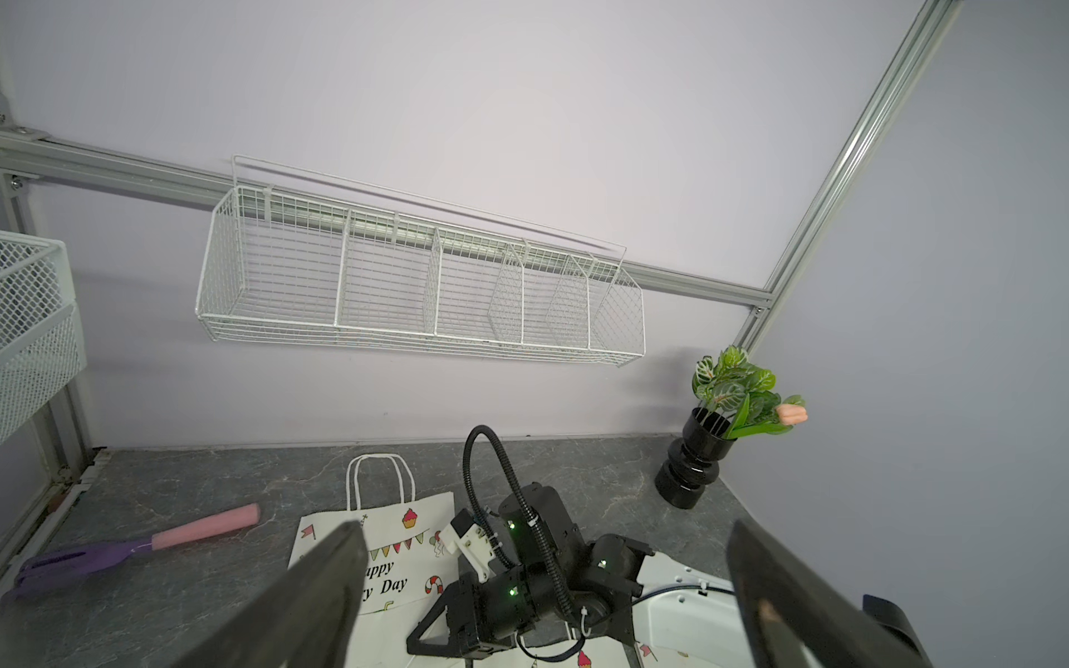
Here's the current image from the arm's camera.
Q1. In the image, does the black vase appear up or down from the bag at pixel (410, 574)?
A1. up

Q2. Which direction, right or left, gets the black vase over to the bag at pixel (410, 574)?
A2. left

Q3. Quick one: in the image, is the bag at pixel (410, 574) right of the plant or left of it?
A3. left

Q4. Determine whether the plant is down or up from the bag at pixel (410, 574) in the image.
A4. up

